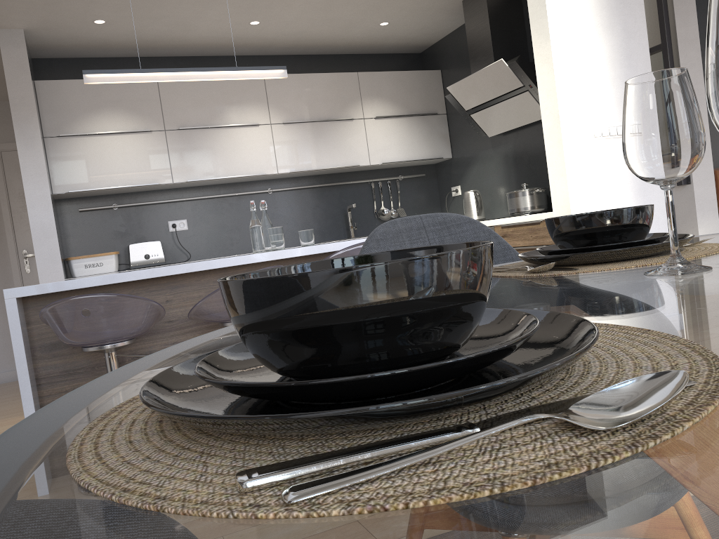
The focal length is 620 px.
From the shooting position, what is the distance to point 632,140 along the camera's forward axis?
68 centimetres

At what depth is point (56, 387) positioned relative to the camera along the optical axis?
8.79 ft

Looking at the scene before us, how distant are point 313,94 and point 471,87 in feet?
4.31

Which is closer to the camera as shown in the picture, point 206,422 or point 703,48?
point 206,422

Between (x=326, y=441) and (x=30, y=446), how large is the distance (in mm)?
181

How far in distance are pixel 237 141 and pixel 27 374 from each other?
111 inches

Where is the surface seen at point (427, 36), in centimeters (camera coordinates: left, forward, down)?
(-59, 540, -202)

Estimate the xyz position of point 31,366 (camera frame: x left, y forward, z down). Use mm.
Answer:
(1358, 2575, 402)

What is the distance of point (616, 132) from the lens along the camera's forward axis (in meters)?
3.66

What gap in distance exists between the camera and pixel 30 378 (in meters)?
2.49

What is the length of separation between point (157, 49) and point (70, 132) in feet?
3.12

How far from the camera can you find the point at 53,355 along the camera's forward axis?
2675mm

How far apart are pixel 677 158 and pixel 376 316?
51 cm

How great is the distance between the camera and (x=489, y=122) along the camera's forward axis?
4.84 metres

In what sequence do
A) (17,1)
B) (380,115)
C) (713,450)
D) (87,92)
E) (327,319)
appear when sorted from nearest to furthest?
(713,450)
(327,319)
(17,1)
(87,92)
(380,115)

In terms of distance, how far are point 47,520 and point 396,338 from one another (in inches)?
6.4

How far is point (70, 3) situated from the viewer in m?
3.78

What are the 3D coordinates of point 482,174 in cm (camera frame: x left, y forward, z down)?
(-104, 528, -81)

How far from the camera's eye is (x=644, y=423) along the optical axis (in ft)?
0.79

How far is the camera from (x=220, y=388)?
0.31m

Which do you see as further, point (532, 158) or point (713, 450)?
point (532, 158)

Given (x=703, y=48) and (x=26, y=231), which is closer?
(x=26, y=231)

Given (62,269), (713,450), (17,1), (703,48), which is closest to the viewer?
(713,450)
